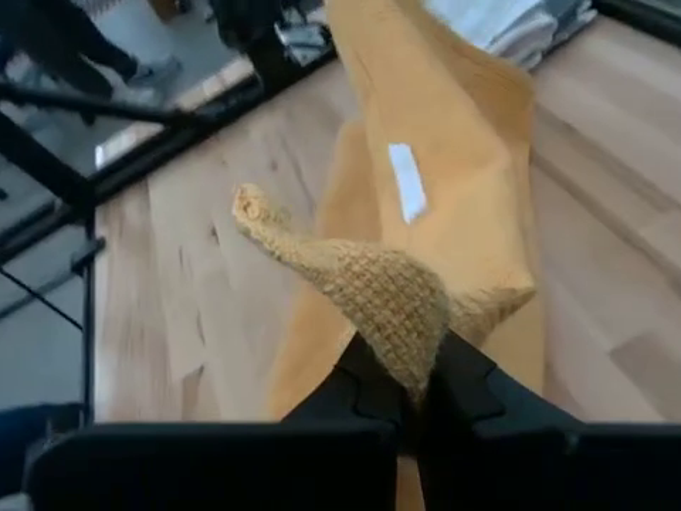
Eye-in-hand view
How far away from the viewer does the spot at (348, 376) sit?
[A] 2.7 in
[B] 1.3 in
A
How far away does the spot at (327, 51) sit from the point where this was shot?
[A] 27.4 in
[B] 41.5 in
A
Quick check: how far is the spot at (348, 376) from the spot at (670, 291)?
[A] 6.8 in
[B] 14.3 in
B
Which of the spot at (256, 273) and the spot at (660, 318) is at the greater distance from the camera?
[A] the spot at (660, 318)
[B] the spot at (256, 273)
B
